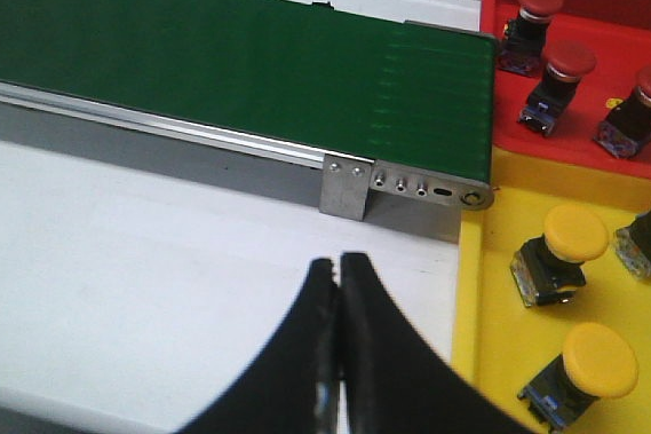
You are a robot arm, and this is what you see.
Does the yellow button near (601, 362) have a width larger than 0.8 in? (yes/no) yes
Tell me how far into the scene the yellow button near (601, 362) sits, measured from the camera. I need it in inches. 11.3 in from the camera.
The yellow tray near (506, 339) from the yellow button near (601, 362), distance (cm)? About 8.6 cm, straight-line.
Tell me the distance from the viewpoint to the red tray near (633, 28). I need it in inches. 23.2 in, roughly.
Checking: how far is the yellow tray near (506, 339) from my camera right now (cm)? Looks like 36.8 cm.
